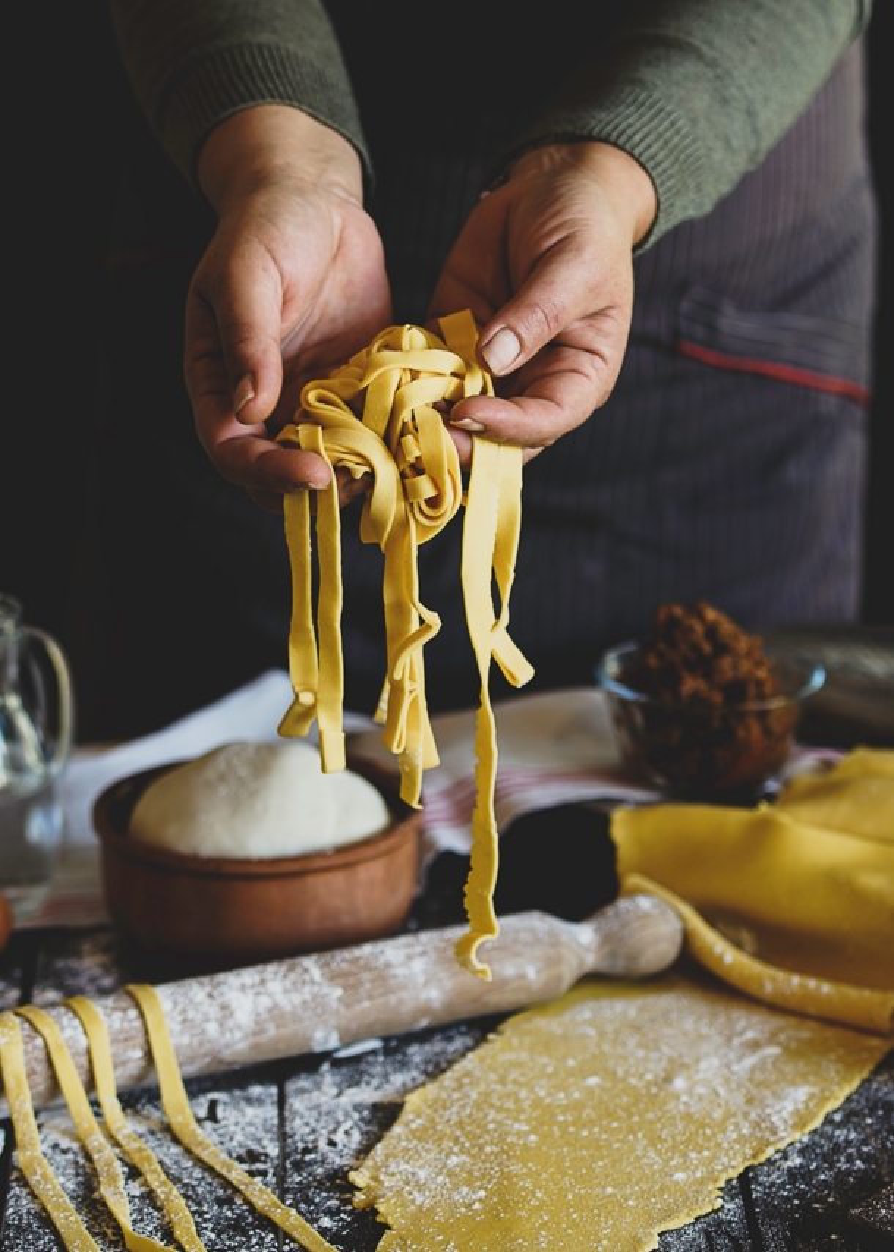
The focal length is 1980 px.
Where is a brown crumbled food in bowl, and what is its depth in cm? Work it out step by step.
Position in the image: (708, 702)
Edges: (673, 604), (739, 787)
Size in the image = sqrt((739 - 673)^2 + (787 - 604)^2) = 195 px
Real size: about 12.0 cm
Distance = focal length * real size / size in the image = 1980 * 12.0 / 195 = 121.8 cm
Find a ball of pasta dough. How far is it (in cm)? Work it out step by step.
Position in the image: (258, 805)
Edges: (135, 808), (384, 802)
Size in the image = sqrt((384 - 135)^2 + (808 - 802)^2) = 249 px
Real size: about 13.6 cm
Distance = focal length * real size / size in the image = 1980 * 13.6 / 249 = 108.1 cm
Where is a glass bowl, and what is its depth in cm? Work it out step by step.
Position in the image: (708, 730)
Edges: (614, 724), (793, 733)
Size in the image = sqrt((793 - 614)^2 + (733 - 724)^2) = 179 px
Real size: about 11.0 cm
Distance = focal length * real size / size in the image = 1980 * 11.0 / 179 = 121.7 cm
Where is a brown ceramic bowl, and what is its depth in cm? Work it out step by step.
Position in the image: (252, 889)
Edges: (106, 889), (414, 886)
Size in the image = sqrt((414 - 106)^2 + (889 - 886)^2) = 308 px
Real size: about 16.5 cm
Distance = focal length * real size / size in the image = 1980 * 16.5 / 308 = 106.1 cm
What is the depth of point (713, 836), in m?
1.127
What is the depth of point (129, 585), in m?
1.475
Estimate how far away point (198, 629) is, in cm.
147.3
